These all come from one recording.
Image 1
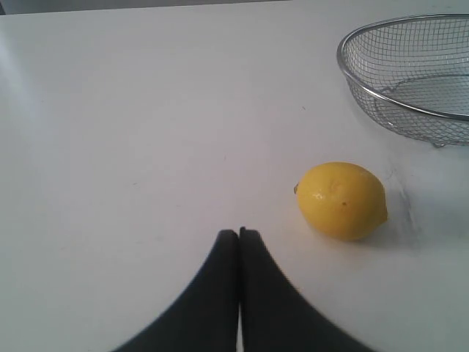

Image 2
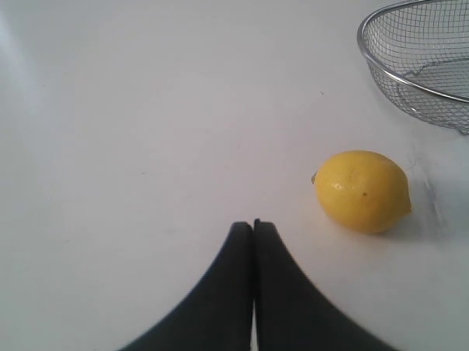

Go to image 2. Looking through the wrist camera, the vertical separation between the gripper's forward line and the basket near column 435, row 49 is 2.3 cm up.
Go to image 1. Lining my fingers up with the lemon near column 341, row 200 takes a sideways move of 6.9 cm right.
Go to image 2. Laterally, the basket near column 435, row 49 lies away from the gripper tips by 21.3 cm right.
